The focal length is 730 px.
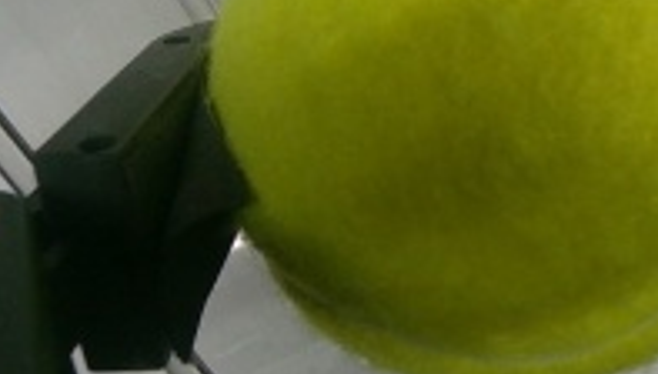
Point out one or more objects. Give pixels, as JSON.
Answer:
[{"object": "tennis ball", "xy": [509, 91]}]

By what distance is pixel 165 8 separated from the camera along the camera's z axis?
0.483 feet

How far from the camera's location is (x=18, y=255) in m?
0.075

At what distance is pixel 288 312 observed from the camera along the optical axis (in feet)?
0.578

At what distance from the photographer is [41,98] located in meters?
0.156

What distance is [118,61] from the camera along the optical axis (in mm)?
152

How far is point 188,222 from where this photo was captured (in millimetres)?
85
